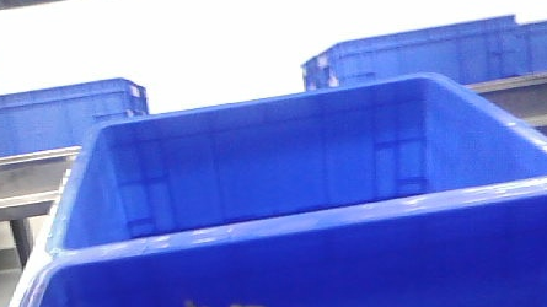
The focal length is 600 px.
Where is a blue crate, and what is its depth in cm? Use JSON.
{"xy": [401, 139], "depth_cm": 76.3}
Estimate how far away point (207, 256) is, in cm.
44.6
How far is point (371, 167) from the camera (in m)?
0.778
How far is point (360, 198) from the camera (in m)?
0.796
